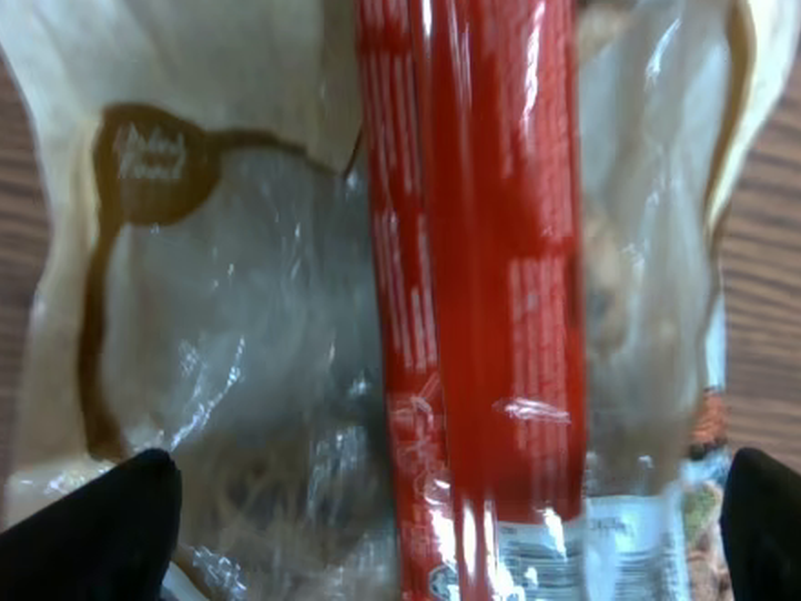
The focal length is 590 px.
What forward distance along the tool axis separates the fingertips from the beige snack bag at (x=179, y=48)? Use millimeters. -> 41 mm
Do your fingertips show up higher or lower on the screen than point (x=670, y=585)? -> higher
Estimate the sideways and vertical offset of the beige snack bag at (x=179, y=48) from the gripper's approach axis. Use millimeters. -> 46 mm to the left and 62 mm up
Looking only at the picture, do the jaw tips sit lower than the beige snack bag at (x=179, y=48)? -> yes
